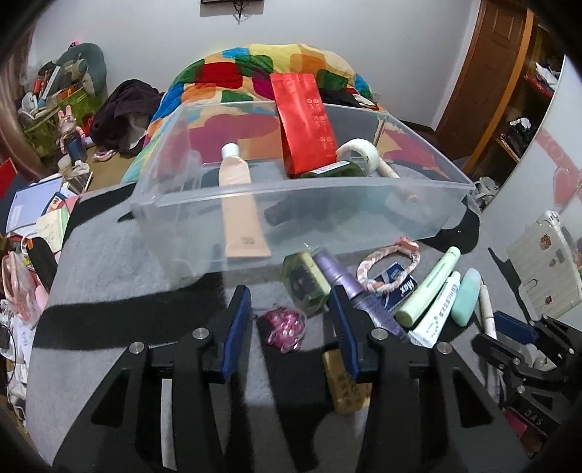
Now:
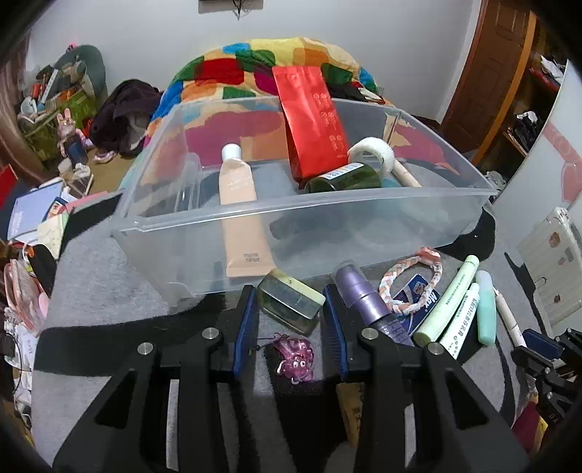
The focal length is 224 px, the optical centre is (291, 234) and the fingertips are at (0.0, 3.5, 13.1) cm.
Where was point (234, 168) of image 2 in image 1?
[232, 164]
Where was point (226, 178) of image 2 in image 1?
[225, 173]
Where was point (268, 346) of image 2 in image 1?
[260, 318]
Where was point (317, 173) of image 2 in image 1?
[308, 169]
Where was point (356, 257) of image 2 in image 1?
[339, 245]
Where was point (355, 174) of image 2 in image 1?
[342, 170]
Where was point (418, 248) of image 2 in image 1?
[398, 238]
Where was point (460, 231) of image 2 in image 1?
[442, 225]
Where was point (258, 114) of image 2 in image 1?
[255, 117]
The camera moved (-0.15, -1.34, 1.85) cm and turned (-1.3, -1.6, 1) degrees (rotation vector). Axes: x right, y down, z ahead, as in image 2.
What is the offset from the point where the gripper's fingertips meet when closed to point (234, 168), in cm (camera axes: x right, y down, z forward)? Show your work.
Same point in image 1: (232, 164)
Lens distortion: small
Without the rotation = (232, 164) rotated by (1.3, 1.6, -1) degrees = (237, 160)
Shift in y = 160 − 168 = -8 px, too small to triangulate
Depth by eye ≈ 19.5 cm
Right of the camera ≈ -5.3 cm
Down from the camera ≈ -6.1 cm
Offset = (right, down, depth) − fingertips = (-5.3, -6.1, 19.5) − (0.0, 3.5, 13.1) = (-5.3, -9.6, 6.4) cm
Is that point where the fingertips would close? no
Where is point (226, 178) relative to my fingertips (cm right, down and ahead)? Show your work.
Same point in image 1: (225, 173)
Lens distortion: small
Without the rotation = (225, 173) rotated by (1.3, 1.6, -1) degrees = (230, 169)
Shift in y = 169 − 178 = -9 px, too small to triangulate
Depth by eye ≈ 19.1 cm
Right of the camera ≈ -5.9 cm
Down from the camera ≈ -5.1 cm
Offset = (right, down, depth) − fingertips = (-5.9, -5.1, 19.1) − (0.0, 3.5, 13.1) = (-5.9, -8.6, 6.0) cm
Is that point where the fingertips would close? no
